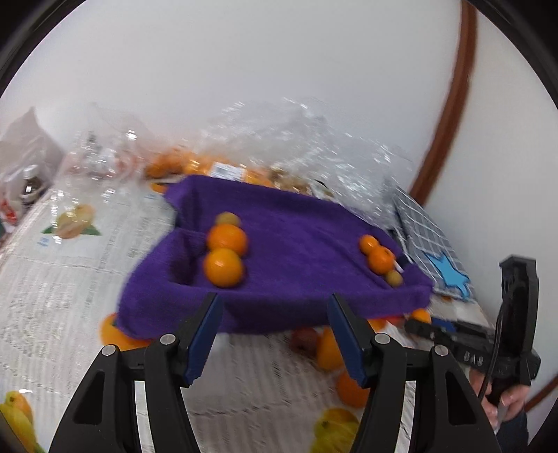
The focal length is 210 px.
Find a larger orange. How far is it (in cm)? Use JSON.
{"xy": [221, 236], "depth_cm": 20.0}
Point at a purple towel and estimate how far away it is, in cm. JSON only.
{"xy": [303, 255], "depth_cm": 26.7}
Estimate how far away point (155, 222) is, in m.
0.229
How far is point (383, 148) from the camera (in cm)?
31.3
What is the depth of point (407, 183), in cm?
63.6
